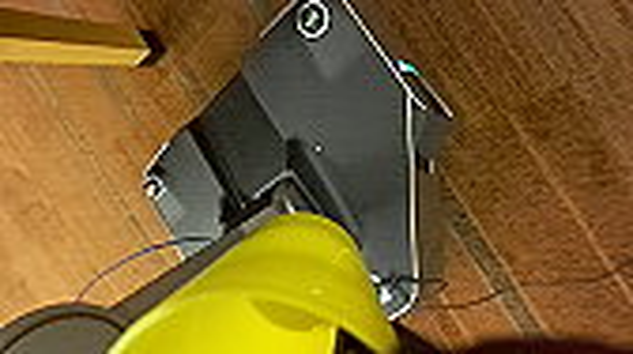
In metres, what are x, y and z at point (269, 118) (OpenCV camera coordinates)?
(-0.091, -0.115, 0.664)

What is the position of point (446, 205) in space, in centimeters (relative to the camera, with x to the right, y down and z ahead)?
(31.6, 6.8, 82.4)

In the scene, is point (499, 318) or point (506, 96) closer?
point (506, 96)

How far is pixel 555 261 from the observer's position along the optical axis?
76.5cm

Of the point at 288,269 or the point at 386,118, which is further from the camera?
the point at 386,118

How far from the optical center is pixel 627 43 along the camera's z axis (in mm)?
615

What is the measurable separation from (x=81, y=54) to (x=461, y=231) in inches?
40.23

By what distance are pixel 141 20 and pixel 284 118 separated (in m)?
0.743

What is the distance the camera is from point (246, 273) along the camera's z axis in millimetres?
111

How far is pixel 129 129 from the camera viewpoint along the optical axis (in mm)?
1194

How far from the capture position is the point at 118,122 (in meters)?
1.208

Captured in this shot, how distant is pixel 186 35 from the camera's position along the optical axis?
0.984m

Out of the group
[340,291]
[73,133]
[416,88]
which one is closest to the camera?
[340,291]

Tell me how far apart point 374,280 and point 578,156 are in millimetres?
501

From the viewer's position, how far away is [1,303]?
6.912 ft

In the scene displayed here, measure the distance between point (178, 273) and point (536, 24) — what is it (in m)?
0.761

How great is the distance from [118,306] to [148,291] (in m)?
0.031

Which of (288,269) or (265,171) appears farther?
(265,171)

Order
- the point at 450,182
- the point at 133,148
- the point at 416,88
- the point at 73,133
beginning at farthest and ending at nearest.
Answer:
the point at 73,133 > the point at 133,148 > the point at 450,182 > the point at 416,88

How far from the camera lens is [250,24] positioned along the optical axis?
0.895 metres

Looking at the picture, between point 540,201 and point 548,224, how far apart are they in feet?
0.181

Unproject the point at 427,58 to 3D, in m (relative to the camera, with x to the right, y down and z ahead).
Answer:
(0.246, -0.263, 0.748)

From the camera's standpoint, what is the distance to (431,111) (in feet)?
1.706
